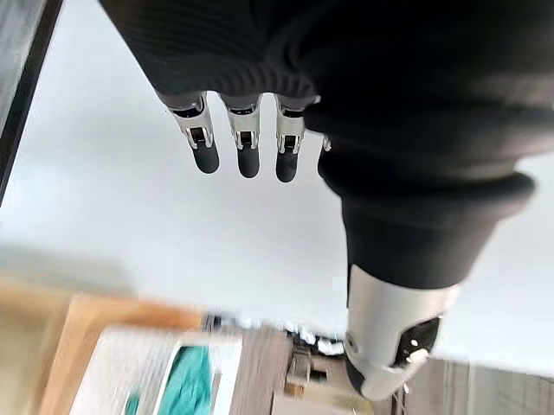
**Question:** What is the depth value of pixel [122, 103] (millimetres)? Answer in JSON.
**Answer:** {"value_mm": 473}

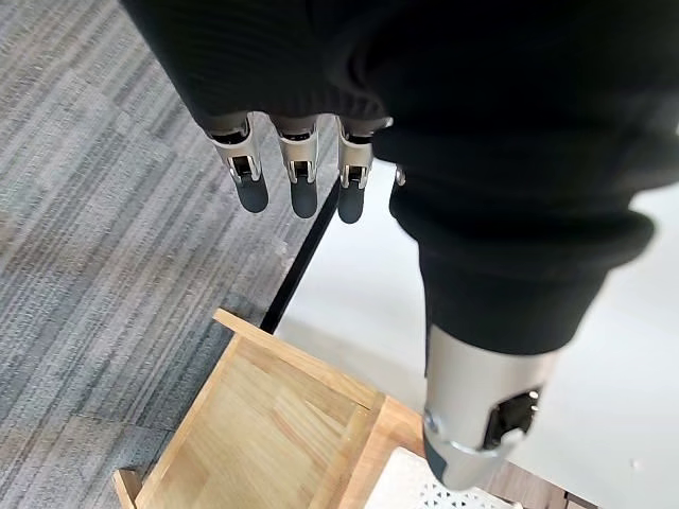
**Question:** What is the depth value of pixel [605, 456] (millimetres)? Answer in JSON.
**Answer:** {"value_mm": 304}

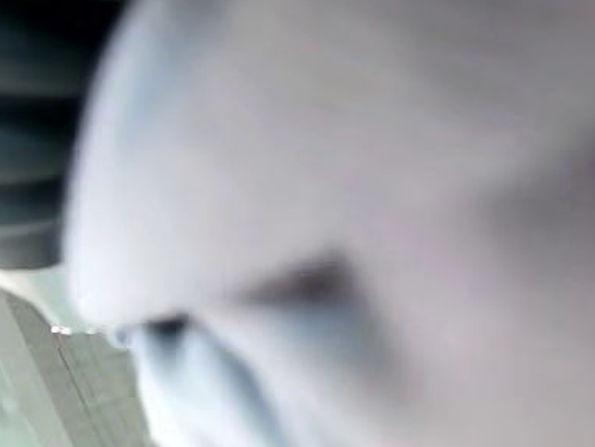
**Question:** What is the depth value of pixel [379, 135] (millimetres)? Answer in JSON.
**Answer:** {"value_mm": 49}

